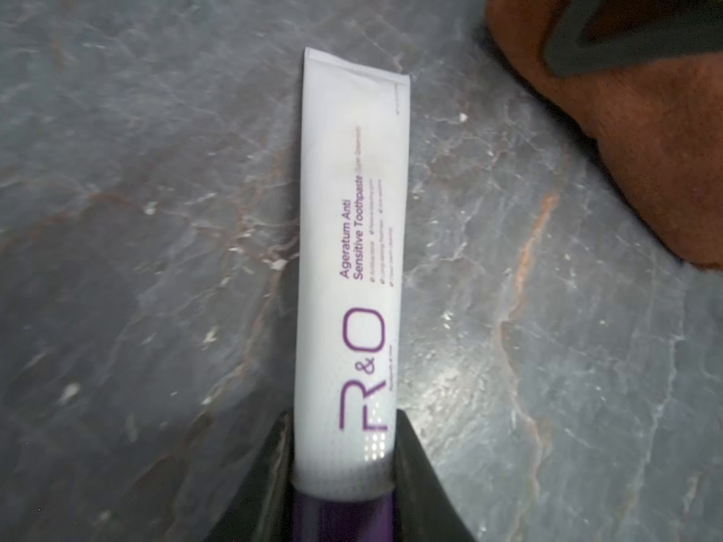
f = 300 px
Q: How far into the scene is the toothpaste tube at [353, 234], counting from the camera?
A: About 0.096 metres.
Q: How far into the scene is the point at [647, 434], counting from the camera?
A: About 0.142 metres.
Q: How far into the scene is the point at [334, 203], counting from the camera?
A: About 0.101 metres.
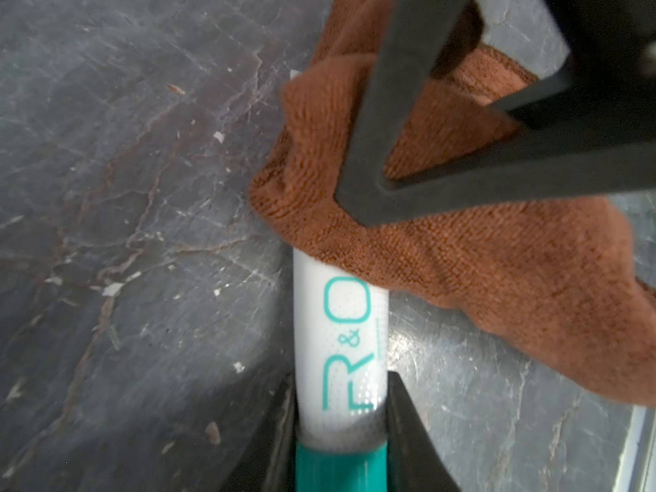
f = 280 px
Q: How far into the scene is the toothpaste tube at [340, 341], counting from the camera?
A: About 0.080 metres.
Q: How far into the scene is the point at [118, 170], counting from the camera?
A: About 0.101 metres.
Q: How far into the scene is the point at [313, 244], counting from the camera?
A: About 0.084 metres.
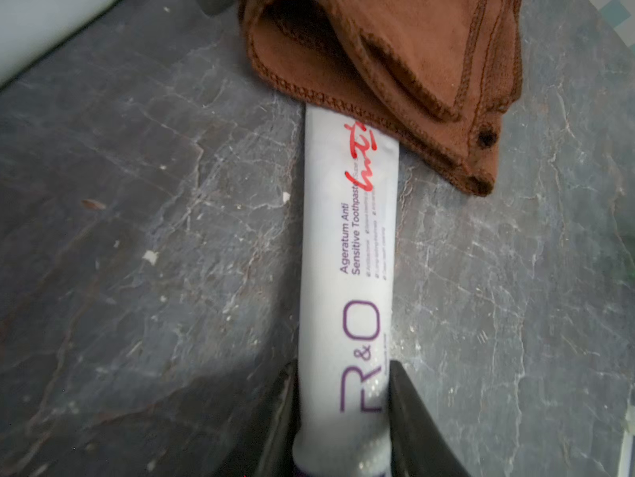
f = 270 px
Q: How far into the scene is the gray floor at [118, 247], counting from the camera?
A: About 0.096 metres.
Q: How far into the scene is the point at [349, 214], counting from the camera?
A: About 0.098 metres.
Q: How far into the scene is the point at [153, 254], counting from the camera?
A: About 0.098 metres.
